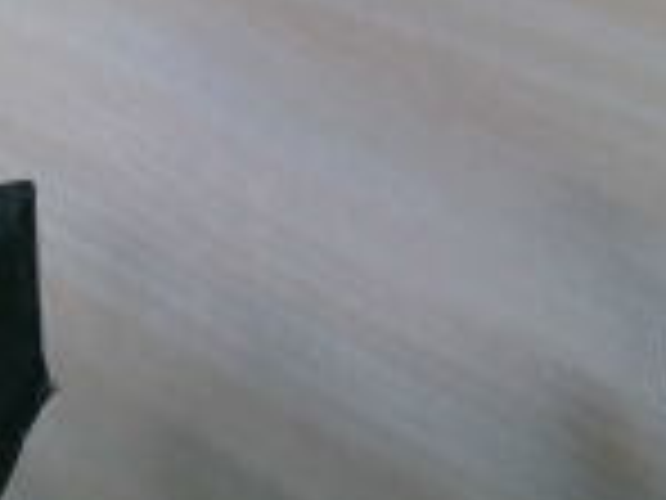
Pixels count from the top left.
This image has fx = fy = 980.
Prompt: Okay, pixel 564,11 versus pixel 231,434: which one's closer to the camera?
Response: pixel 231,434

Prompt: Can you measure pixel 573,421 to pixel 659,195 in mm? Just the number.
Response: 34

Prompt: Depth estimate for pixel 659,195, please. [mm] Just the number.
Response: 134

Prompt: Distance, pixel 564,11 to pixel 231,434 in mm? Just the number.
Response: 79

Prompt: Estimate depth: pixel 528,141. [mm] Just the number.
Response: 137

Prompt: How distant is pixel 506,132 from pixel 528,141 in mm? Just the number.
Response: 3

Prompt: Guess how far pixel 573,421 is from the lens. [mm] Just the number.
Response: 122

